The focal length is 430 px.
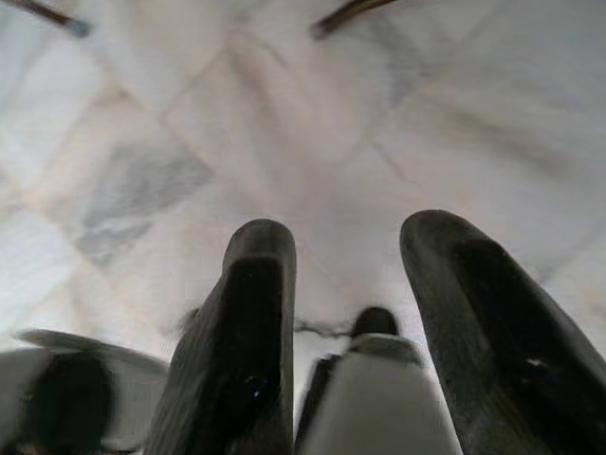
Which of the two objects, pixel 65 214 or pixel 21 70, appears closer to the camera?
pixel 65 214

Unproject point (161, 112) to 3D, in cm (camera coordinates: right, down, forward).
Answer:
(-23.2, -18.7, 69.9)

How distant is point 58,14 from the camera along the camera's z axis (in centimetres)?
76.8

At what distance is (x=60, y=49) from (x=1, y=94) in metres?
0.144

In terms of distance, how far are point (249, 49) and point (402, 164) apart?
0.307 metres

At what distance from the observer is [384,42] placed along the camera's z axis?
0.637 meters

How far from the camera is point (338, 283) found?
61.9cm

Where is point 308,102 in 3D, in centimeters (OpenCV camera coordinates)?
(0.8, -18.9, 64.9)

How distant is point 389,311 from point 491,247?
544 millimetres

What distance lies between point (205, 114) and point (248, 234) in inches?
24.52

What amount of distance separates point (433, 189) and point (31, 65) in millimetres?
770

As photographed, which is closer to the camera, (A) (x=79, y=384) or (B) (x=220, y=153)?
(A) (x=79, y=384)

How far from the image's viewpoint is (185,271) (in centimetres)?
65.7

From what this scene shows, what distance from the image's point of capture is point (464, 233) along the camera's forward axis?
0.271 feet

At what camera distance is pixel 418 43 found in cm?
63.1

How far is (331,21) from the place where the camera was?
61.6 centimetres

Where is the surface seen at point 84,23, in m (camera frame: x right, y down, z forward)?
(-0.408, -0.380, 0.795)

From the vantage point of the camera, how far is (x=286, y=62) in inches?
26.08

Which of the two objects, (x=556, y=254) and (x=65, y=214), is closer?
(x=556, y=254)

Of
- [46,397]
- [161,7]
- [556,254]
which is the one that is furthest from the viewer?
[161,7]

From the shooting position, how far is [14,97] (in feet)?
2.630

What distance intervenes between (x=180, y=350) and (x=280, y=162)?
0.585 metres

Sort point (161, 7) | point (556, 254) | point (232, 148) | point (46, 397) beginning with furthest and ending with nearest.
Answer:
point (161, 7) → point (232, 148) → point (556, 254) → point (46, 397)
